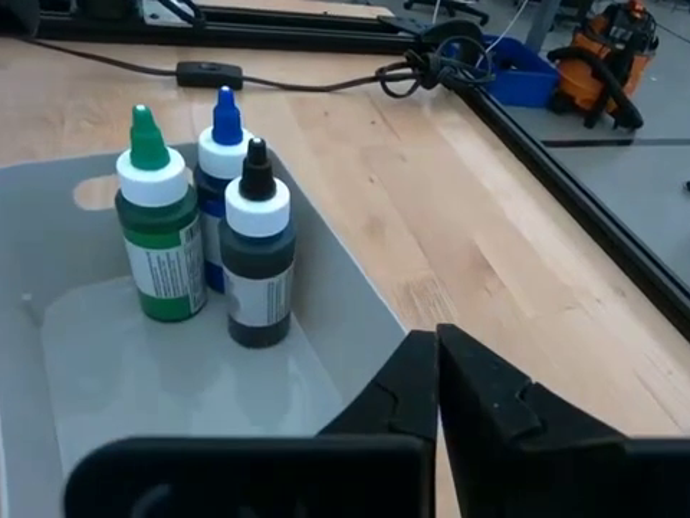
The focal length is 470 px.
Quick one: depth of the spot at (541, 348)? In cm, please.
28.8
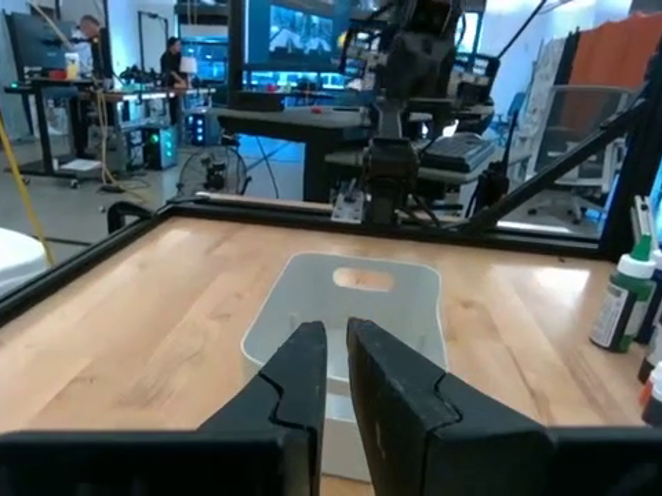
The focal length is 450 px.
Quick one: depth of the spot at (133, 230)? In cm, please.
65.9
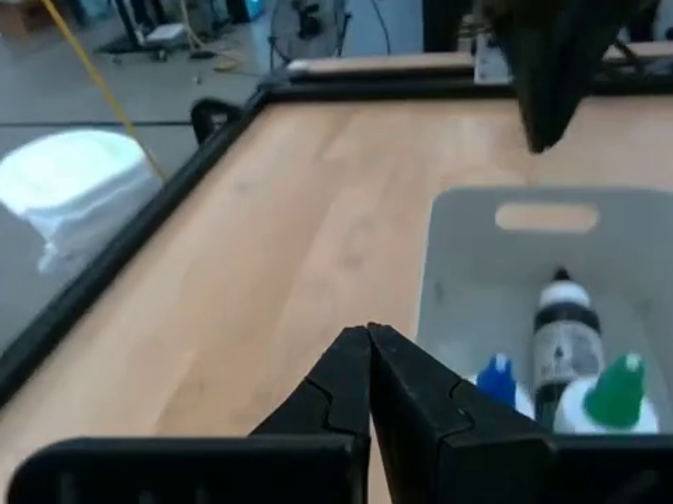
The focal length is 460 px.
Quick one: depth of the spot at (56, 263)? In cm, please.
105.8
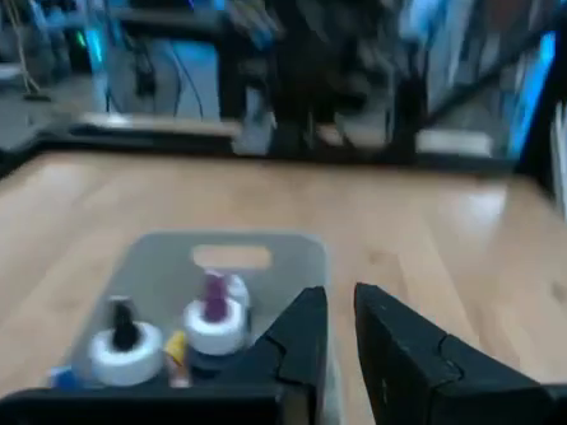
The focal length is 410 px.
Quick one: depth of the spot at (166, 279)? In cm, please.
30.8
